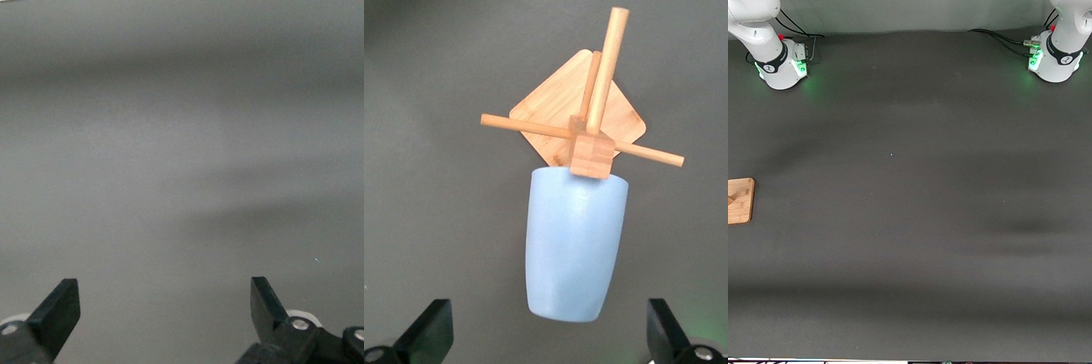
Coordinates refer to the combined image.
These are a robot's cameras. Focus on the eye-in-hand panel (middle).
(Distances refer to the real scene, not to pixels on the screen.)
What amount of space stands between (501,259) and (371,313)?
0.28 m

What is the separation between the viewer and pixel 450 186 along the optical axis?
0.57 metres

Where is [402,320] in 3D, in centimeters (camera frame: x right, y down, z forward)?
(-27.1, 26.4, 63.6)

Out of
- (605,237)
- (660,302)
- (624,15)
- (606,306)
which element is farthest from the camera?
(606,306)

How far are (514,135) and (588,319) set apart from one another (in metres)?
0.37

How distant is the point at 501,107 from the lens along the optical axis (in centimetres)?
53.9

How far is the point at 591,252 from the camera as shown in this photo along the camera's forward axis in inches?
9.07

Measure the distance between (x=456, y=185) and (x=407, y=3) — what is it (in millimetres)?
283

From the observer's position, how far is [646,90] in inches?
20.57

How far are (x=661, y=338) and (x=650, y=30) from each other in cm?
49.3

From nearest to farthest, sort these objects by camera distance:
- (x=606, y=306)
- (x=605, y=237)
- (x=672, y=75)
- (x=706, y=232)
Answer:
(x=605, y=237) → (x=672, y=75) → (x=706, y=232) → (x=606, y=306)

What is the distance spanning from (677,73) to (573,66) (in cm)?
16.4

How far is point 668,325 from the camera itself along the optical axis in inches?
4.73

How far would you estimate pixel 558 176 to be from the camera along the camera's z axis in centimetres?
23.5

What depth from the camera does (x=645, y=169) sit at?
0.55 metres

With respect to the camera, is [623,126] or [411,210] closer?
[623,126]

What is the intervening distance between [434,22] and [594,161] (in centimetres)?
43.3

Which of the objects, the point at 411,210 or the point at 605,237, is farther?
the point at 411,210

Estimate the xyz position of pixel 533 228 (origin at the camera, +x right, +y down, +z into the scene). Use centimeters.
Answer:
(-0.9, 3.5, 24.9)

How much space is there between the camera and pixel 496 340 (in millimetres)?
636

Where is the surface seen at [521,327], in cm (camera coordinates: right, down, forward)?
(-4.6, 27.8, 62.8)

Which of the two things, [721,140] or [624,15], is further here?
[721,140]

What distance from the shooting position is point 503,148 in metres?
0.55
